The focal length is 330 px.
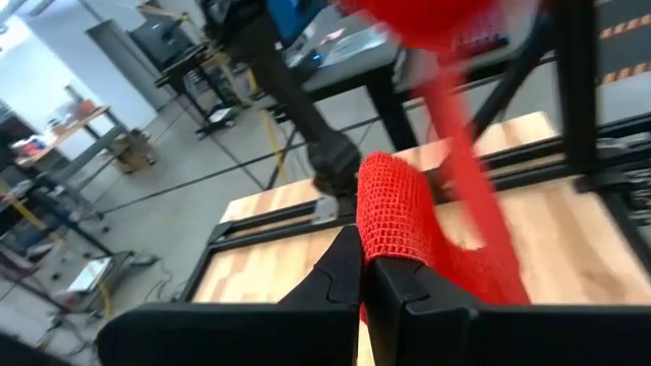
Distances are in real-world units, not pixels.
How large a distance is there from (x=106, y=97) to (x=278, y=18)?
488.9 centimetres

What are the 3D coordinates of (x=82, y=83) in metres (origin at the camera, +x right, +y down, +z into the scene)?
(-3.308, -1.383, 4.393)

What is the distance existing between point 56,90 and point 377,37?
16.281ft

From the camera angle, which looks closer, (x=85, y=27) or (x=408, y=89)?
(x=408, y=89)

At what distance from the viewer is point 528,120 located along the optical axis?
59.8cm

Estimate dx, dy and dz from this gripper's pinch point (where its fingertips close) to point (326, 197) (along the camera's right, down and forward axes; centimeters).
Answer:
(-1.4, 0.4, 57.1)

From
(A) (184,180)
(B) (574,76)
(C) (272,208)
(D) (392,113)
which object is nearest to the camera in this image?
(B) (574,76)

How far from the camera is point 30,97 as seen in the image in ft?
13.098

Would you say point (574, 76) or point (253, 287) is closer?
point (574, 76)

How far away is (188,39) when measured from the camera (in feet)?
13.495

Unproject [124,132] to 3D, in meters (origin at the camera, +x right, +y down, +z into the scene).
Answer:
(-2.784, -0.734, 4.470)

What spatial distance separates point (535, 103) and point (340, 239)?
7.015 feet

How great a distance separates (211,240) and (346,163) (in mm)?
421

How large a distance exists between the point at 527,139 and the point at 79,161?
4.610 meters

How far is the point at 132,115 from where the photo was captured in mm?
4798

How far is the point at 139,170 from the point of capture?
4902mm

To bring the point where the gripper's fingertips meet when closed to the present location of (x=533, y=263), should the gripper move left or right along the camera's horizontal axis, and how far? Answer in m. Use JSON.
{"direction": "right", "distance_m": 0.251}

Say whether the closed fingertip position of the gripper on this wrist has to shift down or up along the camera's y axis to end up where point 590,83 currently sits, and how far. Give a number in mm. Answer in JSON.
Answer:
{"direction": "up", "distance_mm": 141}

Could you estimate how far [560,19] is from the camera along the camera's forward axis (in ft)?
1.149

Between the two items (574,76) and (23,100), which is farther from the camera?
(23,100)

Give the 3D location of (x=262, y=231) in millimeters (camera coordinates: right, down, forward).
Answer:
(-143, 98, 722)

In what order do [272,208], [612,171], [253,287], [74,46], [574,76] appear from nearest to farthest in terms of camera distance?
[574,76]
[612,171]
[253,287]
[272,208]
[74,46]

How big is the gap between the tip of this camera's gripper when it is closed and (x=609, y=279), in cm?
40.6

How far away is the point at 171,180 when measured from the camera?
3980 millimetres

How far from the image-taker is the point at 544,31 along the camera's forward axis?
36.5cm

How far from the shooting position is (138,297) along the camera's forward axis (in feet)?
7.956

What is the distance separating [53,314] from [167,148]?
290.7 centimetres
